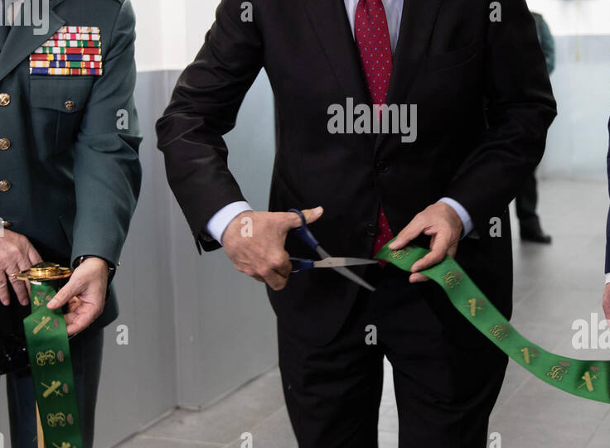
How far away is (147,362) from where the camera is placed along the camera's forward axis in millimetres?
4190

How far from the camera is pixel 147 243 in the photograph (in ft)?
13.6

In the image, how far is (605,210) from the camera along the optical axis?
8.82 metres

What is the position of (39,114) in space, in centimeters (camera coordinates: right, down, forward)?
(-57, -24, 226)

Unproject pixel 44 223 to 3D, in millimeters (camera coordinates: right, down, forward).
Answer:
(-565, -3, 2286)

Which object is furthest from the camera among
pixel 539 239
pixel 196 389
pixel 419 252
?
pixel 539 239

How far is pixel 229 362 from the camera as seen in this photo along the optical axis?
4614 millimetres

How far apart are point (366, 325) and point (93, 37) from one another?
89 cm

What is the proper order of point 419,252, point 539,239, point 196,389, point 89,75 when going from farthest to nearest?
point 539,239, point 196,389, point 89,75, point 419,252

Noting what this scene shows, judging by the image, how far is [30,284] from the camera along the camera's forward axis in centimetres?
192

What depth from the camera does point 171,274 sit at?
429 cm

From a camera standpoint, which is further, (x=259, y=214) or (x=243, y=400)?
(x=243, y=400)

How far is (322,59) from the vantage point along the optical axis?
6.44 feet

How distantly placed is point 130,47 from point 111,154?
0.91ft

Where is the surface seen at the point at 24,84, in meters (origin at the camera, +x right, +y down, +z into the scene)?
(-0.60, -0.30, 2.25)

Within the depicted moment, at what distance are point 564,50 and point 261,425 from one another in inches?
328

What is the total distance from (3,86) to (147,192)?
6.21 feet

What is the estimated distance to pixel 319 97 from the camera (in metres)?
1.96

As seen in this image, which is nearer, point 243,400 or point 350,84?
point 350,84

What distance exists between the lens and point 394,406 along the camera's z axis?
15.2ft

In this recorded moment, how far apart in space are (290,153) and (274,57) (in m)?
0.19

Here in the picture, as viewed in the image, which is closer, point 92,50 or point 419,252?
point 419,252

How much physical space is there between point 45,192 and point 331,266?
2.36ft
